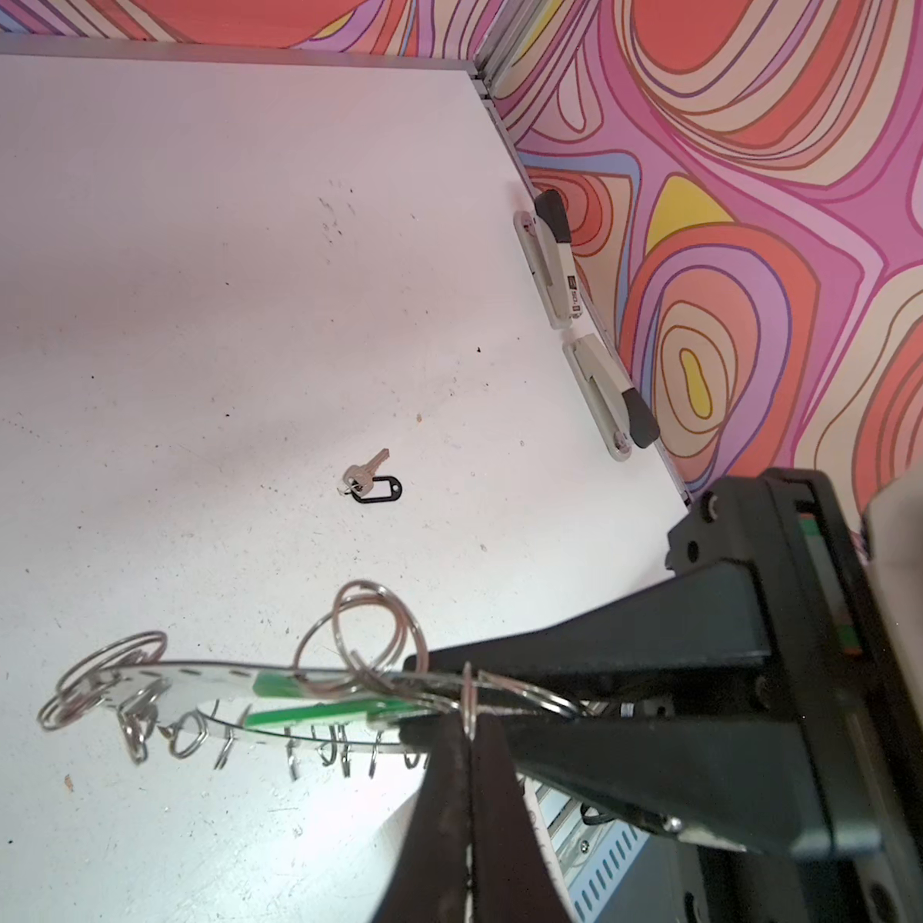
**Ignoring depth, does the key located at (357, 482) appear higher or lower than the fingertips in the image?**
higher

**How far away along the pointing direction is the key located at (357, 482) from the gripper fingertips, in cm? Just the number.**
34.4

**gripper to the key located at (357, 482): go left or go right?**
left

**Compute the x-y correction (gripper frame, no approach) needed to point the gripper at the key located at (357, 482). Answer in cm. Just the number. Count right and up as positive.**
[-9.4, -14.2]

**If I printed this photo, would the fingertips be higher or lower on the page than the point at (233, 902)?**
higher

